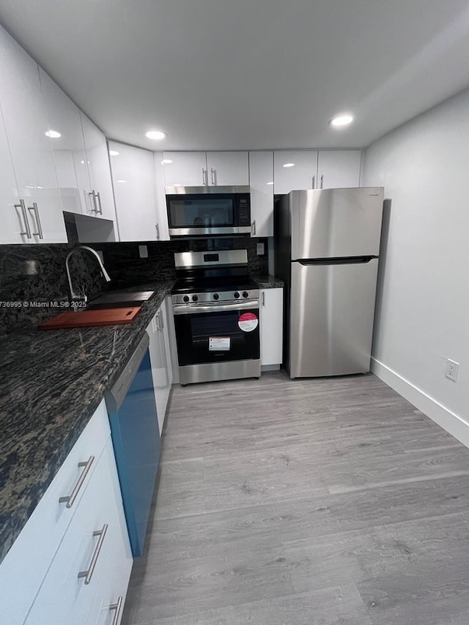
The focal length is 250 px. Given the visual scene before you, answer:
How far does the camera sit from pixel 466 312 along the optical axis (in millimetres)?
1580

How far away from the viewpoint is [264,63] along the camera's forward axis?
3.73 ft

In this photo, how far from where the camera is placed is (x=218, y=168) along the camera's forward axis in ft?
7.41

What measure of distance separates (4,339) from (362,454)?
2.09 meters

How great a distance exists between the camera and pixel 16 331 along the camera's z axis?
127 cm

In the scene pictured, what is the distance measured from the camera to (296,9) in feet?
2.83

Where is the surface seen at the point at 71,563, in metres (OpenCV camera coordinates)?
(-0.38, 0.58, 0.60)

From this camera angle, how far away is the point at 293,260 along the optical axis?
7.05ft

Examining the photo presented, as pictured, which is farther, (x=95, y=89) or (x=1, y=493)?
(x=95, y=89)

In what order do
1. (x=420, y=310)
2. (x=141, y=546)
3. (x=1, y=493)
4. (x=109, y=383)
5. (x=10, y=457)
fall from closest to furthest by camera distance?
1. (x=1, y=493)
2. (x=10, y=457)
3. (x=109, y=383)
4. (x=141, y=546)
5. (x=420, y=310)

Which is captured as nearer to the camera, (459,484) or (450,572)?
(450,572)

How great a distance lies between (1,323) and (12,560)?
1.13 meters

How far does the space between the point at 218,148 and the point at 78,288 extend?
1665 millimetres

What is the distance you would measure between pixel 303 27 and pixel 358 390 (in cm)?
239

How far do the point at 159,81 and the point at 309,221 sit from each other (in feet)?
4.45

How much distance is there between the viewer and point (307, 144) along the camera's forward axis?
86.2 inches

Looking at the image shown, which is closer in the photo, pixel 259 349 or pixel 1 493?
pixel 1 493

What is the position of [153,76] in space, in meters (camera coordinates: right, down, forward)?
(-0.40, -1.17, 1.20)

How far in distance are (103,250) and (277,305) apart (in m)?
1.77

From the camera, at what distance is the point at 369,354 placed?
244 cm

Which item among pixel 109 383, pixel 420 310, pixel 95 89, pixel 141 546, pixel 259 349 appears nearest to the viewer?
pixel 109 383

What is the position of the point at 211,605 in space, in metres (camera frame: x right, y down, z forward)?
(-0.09, 1.12, 0.99)

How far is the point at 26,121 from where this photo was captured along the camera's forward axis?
3.25 ft
